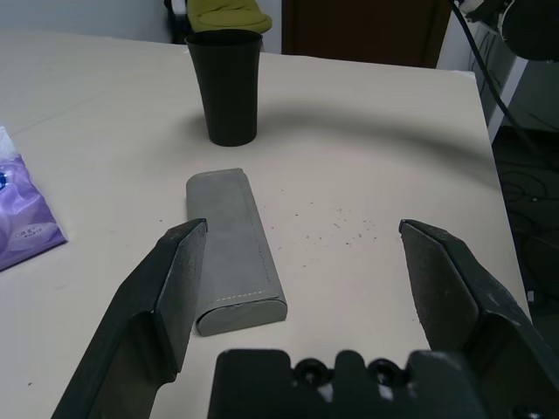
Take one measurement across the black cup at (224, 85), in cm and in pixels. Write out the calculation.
True span ≈ 13.2 cm
Endpoints: (224, 30), (224, 145)
Apparent span = 145 - 30 = 115 px
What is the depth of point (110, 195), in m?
0.341
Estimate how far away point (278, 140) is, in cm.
42.8
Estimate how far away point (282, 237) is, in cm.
29.0
